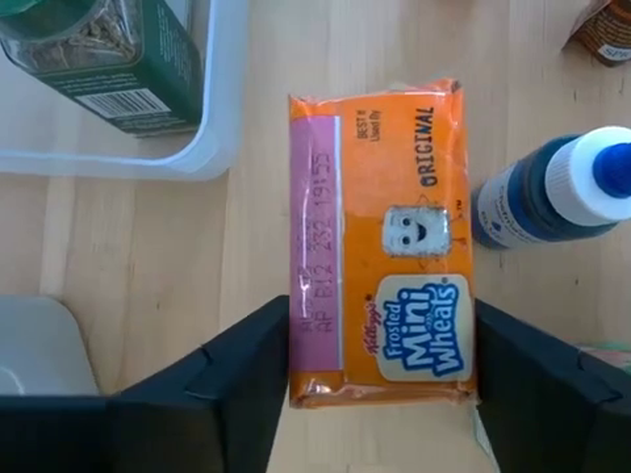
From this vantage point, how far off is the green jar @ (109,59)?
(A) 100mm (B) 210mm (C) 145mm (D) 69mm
C

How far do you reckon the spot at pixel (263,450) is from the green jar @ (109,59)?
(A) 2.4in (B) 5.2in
B

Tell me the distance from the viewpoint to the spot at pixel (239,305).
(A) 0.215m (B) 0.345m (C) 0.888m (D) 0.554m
A

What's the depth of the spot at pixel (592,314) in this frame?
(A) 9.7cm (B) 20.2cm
B

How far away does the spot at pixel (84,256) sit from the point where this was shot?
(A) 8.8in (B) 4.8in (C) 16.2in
A

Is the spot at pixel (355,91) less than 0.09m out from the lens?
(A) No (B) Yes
A

